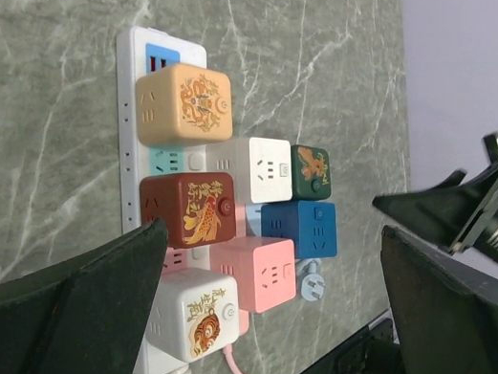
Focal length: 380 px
1. Toward the brown cube located at (194, 203) in the image: is the plug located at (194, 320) moved up or down?
up
2. Is the measured width of the brown cube located at (194, 203) above 2 inches? True or false?
true
